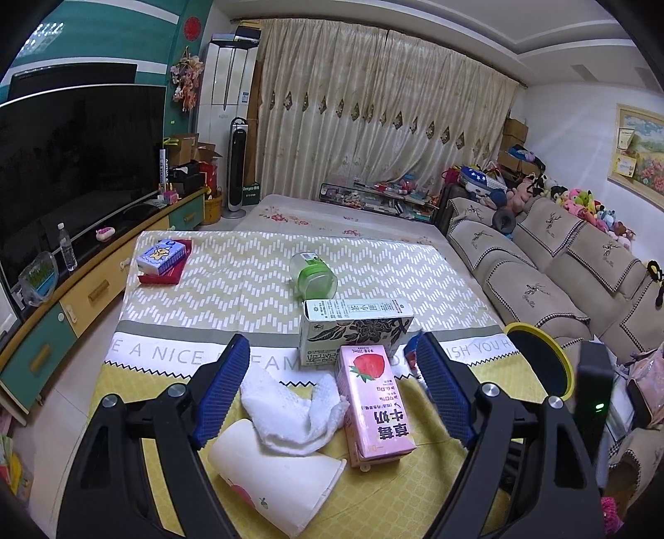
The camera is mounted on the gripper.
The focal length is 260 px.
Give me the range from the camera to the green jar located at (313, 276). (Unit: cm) 34.0
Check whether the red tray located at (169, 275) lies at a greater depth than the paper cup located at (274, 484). Yes.
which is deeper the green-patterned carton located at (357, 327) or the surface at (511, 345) surface at (511, 345)
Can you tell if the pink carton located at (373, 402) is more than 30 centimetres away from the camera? No.
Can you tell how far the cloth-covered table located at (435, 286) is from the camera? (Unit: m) 0.454
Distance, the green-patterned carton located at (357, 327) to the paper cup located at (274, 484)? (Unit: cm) 16.7
